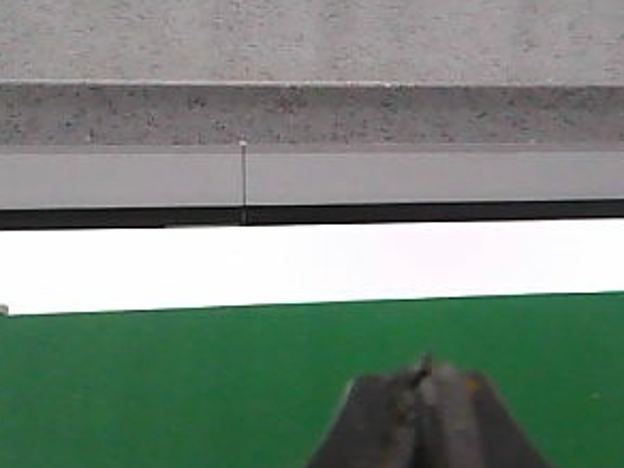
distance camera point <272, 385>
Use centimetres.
Roughly 41.5 cm from the viewpoint.
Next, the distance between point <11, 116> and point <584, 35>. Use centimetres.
Estimated: 34.2 cm.
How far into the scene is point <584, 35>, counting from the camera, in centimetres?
Estimated at 64.3 cm.
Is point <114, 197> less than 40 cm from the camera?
Nope
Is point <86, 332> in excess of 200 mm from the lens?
Yep
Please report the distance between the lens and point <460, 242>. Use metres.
Somewhere near 0.618 m.
